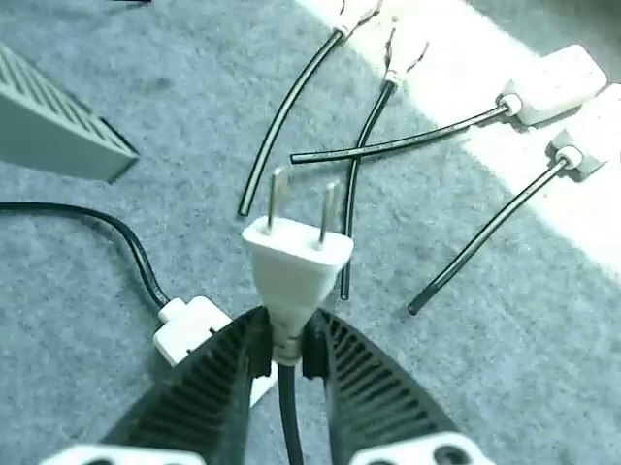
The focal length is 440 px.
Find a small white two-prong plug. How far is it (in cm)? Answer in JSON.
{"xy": [298, 257], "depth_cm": 10.3}
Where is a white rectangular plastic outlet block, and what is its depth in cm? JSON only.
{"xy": [566, 77], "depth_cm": 23.8}
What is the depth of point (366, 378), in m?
0.097
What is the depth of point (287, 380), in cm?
12.7
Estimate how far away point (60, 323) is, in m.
0.193
